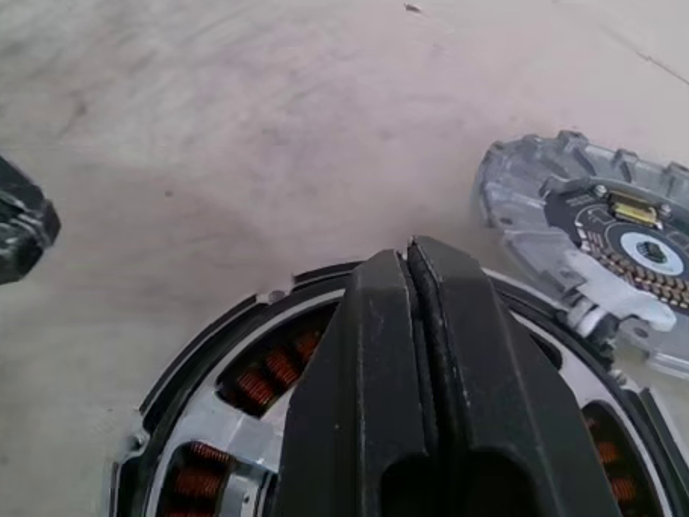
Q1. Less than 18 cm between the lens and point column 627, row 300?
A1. yes

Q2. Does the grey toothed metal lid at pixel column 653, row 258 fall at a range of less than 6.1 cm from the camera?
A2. no

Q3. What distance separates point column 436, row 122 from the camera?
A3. ~18 cm

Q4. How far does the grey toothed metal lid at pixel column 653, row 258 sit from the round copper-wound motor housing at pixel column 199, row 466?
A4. ~10 cm

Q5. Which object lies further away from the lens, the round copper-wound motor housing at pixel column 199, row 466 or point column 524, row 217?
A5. point column 524, row 217

